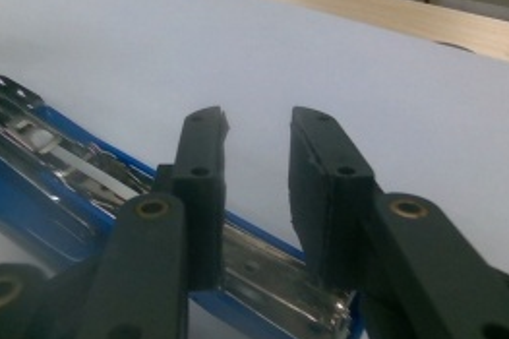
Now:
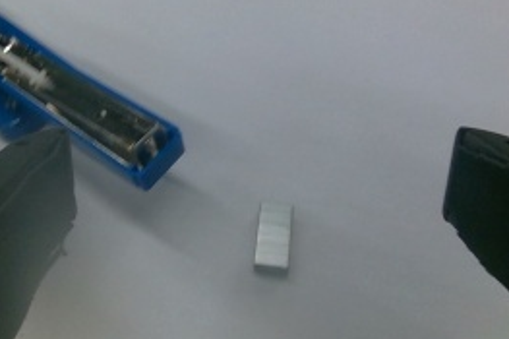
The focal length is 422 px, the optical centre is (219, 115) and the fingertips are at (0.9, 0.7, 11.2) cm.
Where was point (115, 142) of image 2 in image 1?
[294, 315]
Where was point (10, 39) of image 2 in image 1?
[86, 145]
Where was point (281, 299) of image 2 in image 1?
out of view
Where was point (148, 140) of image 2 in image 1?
[344, 314]
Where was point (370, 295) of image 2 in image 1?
out of view
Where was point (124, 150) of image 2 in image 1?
[311, 327]
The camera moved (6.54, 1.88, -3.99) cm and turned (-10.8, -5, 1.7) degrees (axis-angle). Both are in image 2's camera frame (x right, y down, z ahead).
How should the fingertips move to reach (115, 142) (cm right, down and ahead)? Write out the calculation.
In image 1: (294, 315)
Lens distortion: small
With the camera's turn undone = (294, 315) rotated by (10.8, 5, -1.7) degrees = (331, 225)
Parallax in x = 331 - 115 = 216 px
Pixels from centre = 331 - 219 = 112 px
Depth = (focal length * move right - pixels from centre * move ahead) / parallax = (422 * 6.54 - 112 * (-3.99)) / 216 = (2759.88 - (-446.88)) / 216 = 3206.76 / 216 = 14.8 cm
Right of the camera = (x - centre x) * depth / focal length = (115 - 219) * 14.8 / 422 = -3.6 cm
Down from the camera = (y - centre y) * depth / focal length = (142 - 115) * 14.8 / 422 = 0.9 cm
From the fingertips = (right, down, depth) - fingertips = (-3.6, 0.9, 14.8) - (0.9, 0.7, 11.2) = (-4.5, 0.2, 3.6) cm
Between the fingers? no
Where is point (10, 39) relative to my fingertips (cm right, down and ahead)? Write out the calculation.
In image 1: (86, 145)
Lens distortion: small
With the camera's turn undone = (86, 145) rotated by (10.8, 5, -1.7) degrees = (125, 69)
Parallax in x = 125 - 10 = 115 px
Pixels from centre = 125 - 219 = -94 px
Depth = (focal length * move right - pixels from centre * move ahead) / parallax = (422 * 6.54 - (-94) * (-3.99)) / 115 = (2759.88 - 375.06) / 115 = 2384.82 / 115 = 20.7 cm
Right of the camera = (x - centre x) * depth / focal length = (10 - 219) * 20.7 / 422 = -10.3 cm
Down from the camera = (y - centre y) * depth / focal length = (39 - 115) * 20.7 / 422 = -3.7 cm
From the fingertips = (right, down, depth) - fingertips = (-10.3, -3.7, 20.7) - (0.9, 0.7, 11.2) = (-11.2, -4.4, 9.5) cm
Between the fingers? no
